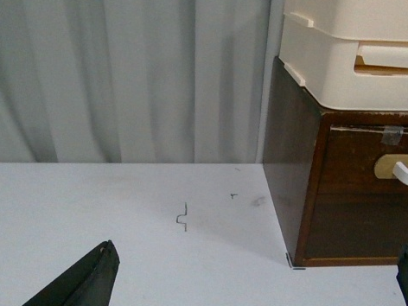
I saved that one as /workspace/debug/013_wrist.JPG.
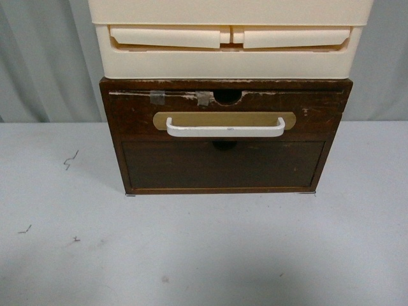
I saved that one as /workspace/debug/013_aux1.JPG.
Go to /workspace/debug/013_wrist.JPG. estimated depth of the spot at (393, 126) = 35.1 centimetres.
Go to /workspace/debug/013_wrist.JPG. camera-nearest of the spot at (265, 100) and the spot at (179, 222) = The spot at (179, 222).
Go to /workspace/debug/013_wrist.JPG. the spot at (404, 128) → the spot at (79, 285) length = 36.7 centimetres.
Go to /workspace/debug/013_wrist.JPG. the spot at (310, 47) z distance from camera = 38.1 centimetres.
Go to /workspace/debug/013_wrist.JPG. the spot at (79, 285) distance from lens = 7.9 centimetres.
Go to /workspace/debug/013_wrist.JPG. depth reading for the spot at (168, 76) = 60.0 centimetres.
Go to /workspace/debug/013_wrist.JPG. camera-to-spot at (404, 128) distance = 35.2 centimetres.
